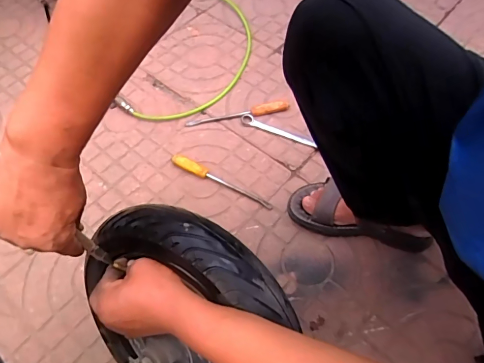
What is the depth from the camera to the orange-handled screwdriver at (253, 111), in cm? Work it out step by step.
Edges: (187, 126), (288, 103)
Real size across the line of sight ≈ 25.8 cm
Size in the image = sqrt((288 - 187)^2 + (126 - 103)^2) = 104 px
Focal length ≈ 370 px
Depth = focal length * real size / size in the image = 370 * 25.8 / 104 = 91.8 cm
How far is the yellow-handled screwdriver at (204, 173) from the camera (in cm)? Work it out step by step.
Edges: (171, 157), (272, 207)
Real size across the line of sight ≈ 25.1 cm
Size in the image = sqrt((272 - 171)^2 + (207 - 157)^2) = 113 px
Depth = focal length * real size / size in the image = 370 * 25.1 / 113 = 82.2 cm
